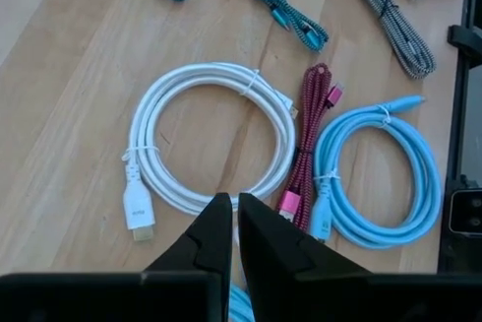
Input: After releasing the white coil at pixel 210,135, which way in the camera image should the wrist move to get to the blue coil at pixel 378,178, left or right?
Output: right
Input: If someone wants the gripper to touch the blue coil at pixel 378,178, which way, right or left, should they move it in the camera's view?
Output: right
